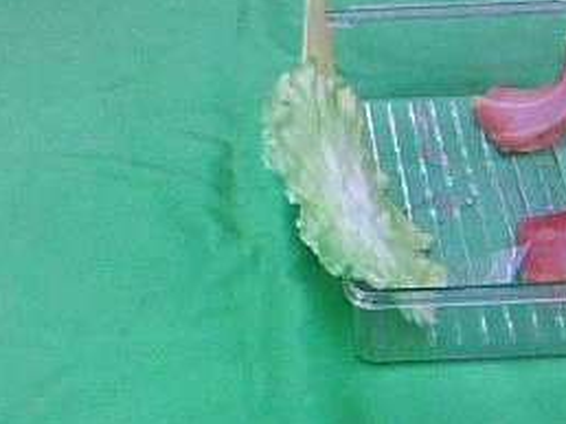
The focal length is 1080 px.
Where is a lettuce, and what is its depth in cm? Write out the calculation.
Pixel: (352, 225)
Edges: (281, 79), (393, 286)
Size in pixels = √((393 − 281)² + (286 − 79)²) = 235 px
Physical size ≈ 9.4 cm
Distance from the camera = focal length × physical size ÷ size in pixels = 1080 × 9.4 ÷ 235 = 43.2 cm
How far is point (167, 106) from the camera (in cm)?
56.3
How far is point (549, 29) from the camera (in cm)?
54.1
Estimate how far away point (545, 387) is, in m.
0.440
